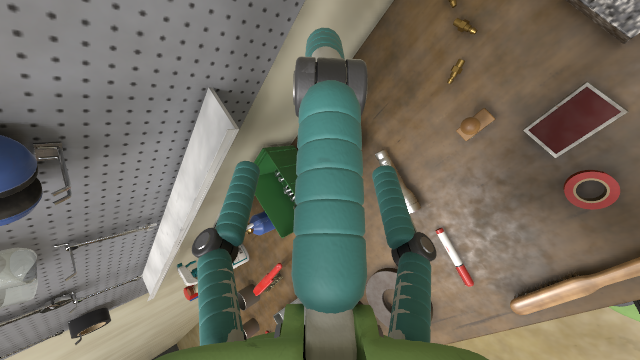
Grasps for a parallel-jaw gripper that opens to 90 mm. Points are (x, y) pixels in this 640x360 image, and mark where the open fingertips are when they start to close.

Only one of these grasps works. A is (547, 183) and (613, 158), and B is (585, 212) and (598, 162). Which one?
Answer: B

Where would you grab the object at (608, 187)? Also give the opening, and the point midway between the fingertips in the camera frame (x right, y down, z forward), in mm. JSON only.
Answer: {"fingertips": [[558, 198], [626, 175]], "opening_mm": 86, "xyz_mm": [444, 13, 423]}

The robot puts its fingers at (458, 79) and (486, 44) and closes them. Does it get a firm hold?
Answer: No

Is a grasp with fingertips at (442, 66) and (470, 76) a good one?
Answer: Yes

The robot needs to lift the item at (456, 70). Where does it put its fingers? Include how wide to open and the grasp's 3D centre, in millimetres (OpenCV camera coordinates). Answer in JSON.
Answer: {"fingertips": [[445, 68], [466, 75]], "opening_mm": 44, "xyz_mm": [269, -214, 510]}

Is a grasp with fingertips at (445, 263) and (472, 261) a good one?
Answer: Yes

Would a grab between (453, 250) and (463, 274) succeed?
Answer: No

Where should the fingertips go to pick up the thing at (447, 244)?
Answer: [[444, 258], [464, 254]]

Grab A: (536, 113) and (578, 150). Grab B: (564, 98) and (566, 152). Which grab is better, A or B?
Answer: A

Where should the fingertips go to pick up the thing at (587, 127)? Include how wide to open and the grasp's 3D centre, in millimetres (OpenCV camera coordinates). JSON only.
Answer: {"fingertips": [[547, 103], [594, 141]], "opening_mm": 90, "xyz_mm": [412, -96, 423]}

